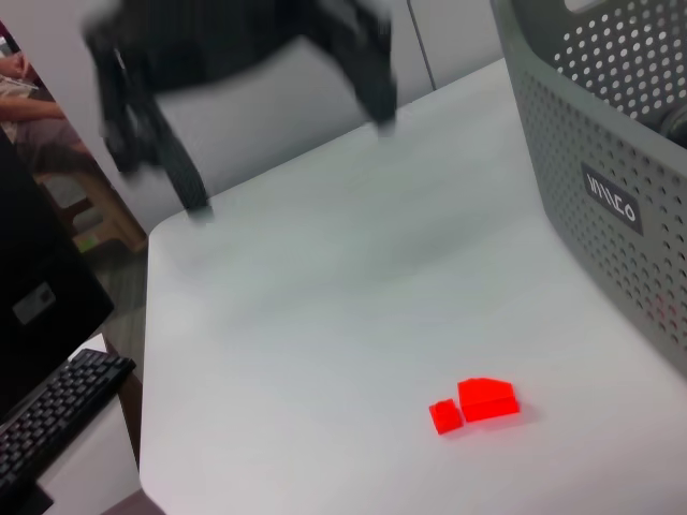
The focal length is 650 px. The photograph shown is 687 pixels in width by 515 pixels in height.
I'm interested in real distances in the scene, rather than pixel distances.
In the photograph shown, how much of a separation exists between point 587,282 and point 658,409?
0.110 m

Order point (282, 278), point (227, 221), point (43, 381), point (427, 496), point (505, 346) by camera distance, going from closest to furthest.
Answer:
point (427, 496) < point (505, 346) < point (282, 278) < point (227, 221) < point (43, 381)

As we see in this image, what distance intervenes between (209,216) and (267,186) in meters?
0.073

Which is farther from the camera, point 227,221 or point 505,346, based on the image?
point 227,221

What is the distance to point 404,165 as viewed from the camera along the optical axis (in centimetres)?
65.3

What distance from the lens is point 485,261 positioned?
0.496m

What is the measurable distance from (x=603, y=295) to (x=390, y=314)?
0.494 ft

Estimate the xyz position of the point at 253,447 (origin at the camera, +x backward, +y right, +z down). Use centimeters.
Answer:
(-44.5, -6.6, 12.7)

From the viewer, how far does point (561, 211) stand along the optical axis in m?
0.433

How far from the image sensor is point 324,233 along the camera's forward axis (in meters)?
0.612

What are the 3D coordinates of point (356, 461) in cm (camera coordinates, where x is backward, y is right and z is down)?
(-40.3, 0.4, 12.4)

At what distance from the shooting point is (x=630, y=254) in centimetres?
34.3

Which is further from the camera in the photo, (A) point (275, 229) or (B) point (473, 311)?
(A) point (275, 229)

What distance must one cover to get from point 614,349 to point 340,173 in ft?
1.225

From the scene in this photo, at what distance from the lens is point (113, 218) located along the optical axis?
2.361m

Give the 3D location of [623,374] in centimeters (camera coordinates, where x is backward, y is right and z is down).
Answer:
(-37.8, 15.7, 6.5)

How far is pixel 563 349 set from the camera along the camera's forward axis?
0.408 m

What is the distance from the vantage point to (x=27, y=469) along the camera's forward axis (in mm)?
815

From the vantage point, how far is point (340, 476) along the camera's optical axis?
39.9 centimetres

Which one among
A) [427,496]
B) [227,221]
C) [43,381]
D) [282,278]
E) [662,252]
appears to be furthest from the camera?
[43,381]

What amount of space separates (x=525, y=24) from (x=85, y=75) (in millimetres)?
468

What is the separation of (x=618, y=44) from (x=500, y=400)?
285mm
